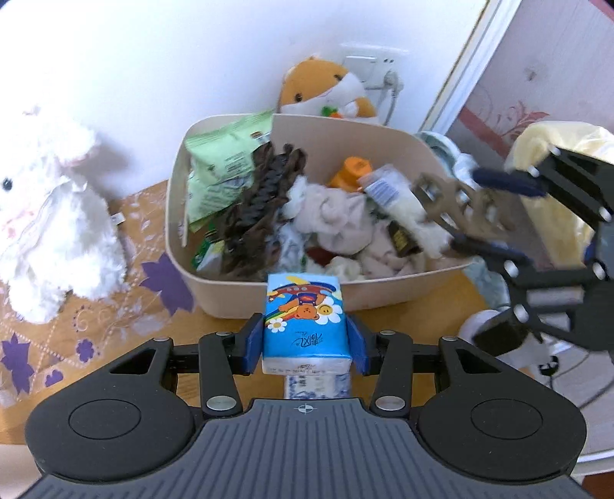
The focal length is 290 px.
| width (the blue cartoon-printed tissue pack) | 4.0 centimetres |
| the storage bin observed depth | 32.9 centimetres |
